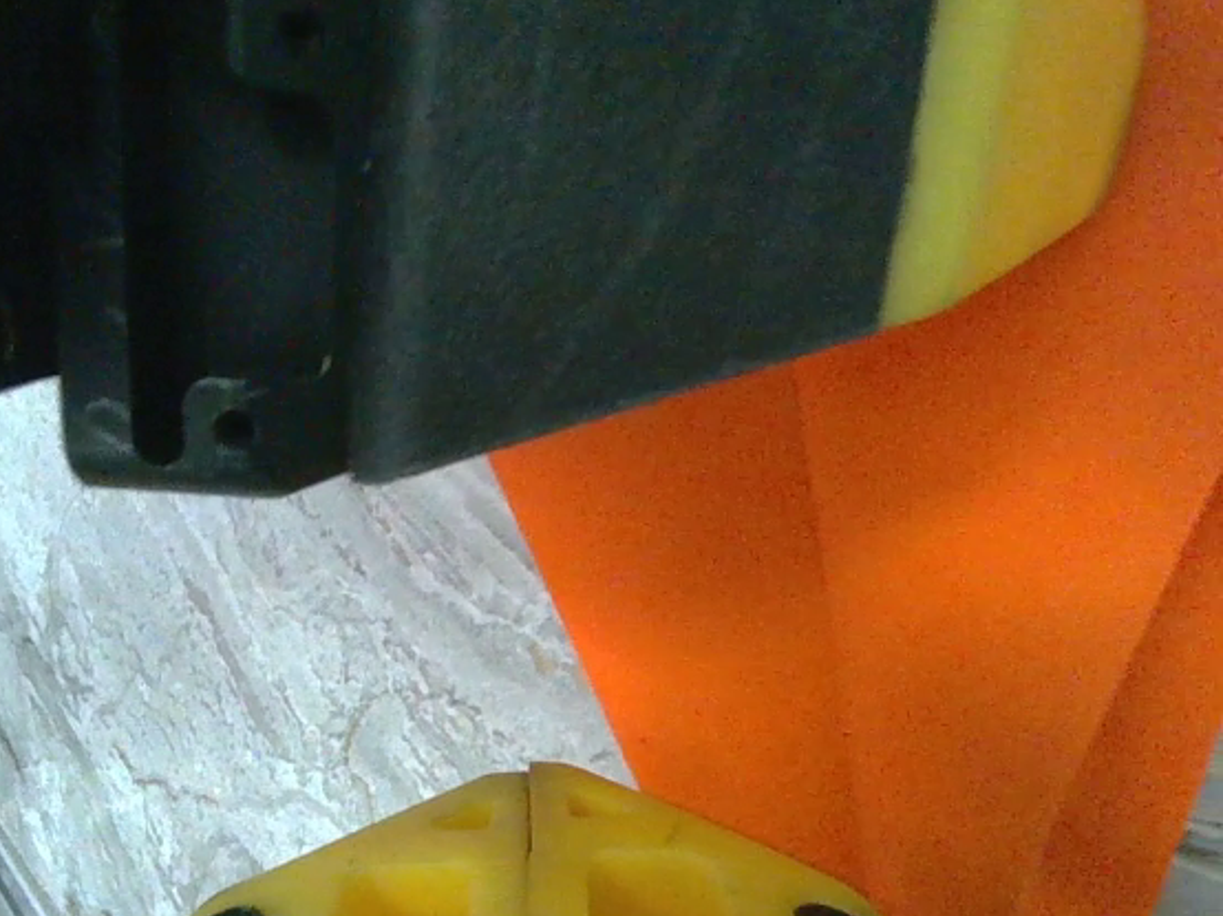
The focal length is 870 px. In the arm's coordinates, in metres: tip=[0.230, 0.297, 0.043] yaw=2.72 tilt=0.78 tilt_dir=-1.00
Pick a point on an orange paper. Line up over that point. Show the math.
Orange paper: at (857, 579)
Going straight down, the gripper lands at: (657, 745)
Gap right in the image: about 0.027 m
Gap up in the image: about 0.024 m
Image right, in the arm's axes = (cos(yaw), sin(yaw)) = (cos(2.72), sin(2.72)) = (-0.912, 0.409)
Image up, in the arm's axes = (-sin(yaw), cos(yaw)) = (-0.409, -0.912)
Move = gap right * image right + gap up * image up = 0.027 * (-0.912, 0.409) + 0.024 * (-0.409, -0.912) = (-0.034, -0.011) m
Target = tip + move = (0.230, 0.297) + (-0.034, -0.011) = (0.196, 0.286) m
Distance to move = sqrt((-0.034)^2 + (-0.011)^2) = 0.036 m
Lined up before moving (within 0.02 m)? 0.036 >= 0.02, so no
